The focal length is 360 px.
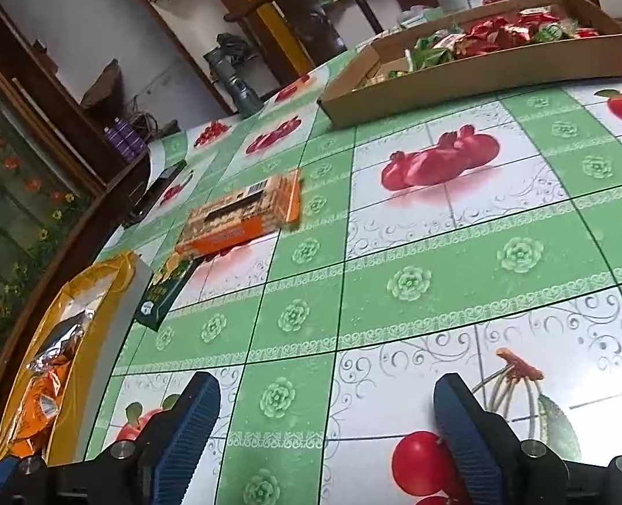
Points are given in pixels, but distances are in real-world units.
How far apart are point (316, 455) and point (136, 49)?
6.537 ft

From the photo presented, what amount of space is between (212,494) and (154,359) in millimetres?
133

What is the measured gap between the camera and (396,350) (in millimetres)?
150

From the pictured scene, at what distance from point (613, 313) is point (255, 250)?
23.5 cm

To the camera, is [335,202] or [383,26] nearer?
[335,202]

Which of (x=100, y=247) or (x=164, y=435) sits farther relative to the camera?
(x=100, y=247)

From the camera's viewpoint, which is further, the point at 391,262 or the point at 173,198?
the point at 173,198

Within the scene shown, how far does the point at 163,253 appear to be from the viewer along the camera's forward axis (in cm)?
38.2

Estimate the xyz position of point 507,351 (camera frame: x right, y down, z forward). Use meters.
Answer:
(0.077, 0.038, 0.121)

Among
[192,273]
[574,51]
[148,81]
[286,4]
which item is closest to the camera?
[574,51]

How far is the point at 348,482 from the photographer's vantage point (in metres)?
0.118

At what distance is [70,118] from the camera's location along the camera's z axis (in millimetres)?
1328

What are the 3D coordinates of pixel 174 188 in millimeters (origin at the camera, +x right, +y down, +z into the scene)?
(-230, -111, 565)

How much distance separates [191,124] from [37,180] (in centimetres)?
88.0

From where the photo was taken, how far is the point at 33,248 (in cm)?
106.1

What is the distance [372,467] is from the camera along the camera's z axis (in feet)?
0.388

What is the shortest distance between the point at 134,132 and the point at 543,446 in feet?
5.901

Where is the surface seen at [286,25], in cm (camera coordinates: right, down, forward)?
(-11.8, -100.9, 134.5)

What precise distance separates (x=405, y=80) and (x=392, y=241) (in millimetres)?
170

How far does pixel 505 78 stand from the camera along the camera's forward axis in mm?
239

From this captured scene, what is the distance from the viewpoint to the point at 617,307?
10.3cm

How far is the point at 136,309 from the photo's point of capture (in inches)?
12.47

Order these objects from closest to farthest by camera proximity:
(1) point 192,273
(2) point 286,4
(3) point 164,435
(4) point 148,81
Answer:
1. (3) point 164,435
2. (1) point 192,273
3. (2) point 286,4
4. (4) point 148,81
